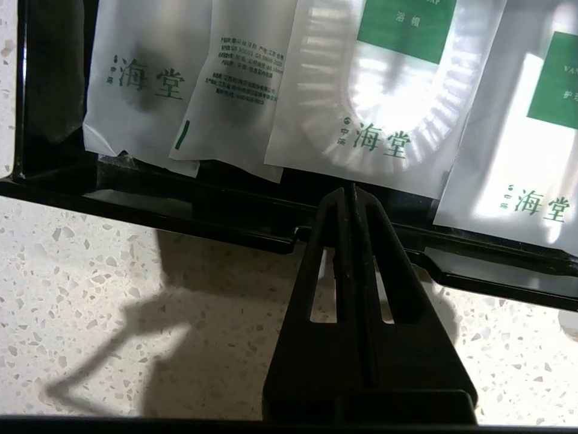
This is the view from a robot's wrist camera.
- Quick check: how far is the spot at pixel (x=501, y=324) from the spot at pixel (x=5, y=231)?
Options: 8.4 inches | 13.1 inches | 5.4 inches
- 8.4 inches
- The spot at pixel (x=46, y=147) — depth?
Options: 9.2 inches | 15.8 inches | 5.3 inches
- 5.3 inches
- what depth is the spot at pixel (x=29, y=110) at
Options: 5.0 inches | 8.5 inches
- 5.0 inches
